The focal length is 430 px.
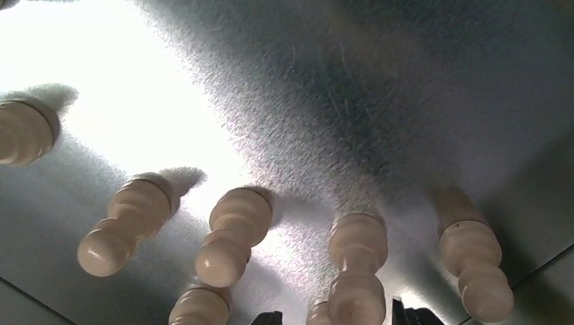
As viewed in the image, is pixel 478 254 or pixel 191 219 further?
pixel 191 219

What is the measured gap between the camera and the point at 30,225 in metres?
0.135

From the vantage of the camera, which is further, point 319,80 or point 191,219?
point 191,219

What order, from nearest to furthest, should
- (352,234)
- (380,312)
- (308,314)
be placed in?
(380,312) < (352,234) < (308,314)

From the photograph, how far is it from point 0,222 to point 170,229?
51 millimetres

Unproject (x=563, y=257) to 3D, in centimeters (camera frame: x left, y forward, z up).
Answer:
(-7.7, 11.0, -2.6)

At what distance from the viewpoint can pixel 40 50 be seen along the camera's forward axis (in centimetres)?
11.4

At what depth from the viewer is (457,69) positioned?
9.8cm

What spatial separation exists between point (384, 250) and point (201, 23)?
2.89 inches

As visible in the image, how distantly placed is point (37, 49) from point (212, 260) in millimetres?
68

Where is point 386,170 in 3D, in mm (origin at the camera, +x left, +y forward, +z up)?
(-26, 111, -2)

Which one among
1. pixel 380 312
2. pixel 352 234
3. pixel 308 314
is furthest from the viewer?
pixel 308 314

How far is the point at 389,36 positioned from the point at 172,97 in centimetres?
5.6

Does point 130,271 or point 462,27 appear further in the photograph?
point 130,271

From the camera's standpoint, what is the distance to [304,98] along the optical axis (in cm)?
10.7

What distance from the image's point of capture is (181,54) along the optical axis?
10.8cm

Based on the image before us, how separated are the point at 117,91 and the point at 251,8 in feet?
0.134

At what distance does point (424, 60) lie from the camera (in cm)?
9.9

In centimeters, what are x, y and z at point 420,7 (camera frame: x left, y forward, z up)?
(-3.0, 9.5, 3.5)

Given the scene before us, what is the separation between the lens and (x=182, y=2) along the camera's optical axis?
104mm

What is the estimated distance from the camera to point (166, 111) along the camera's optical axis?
0.115 metres

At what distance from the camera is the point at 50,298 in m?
0.145
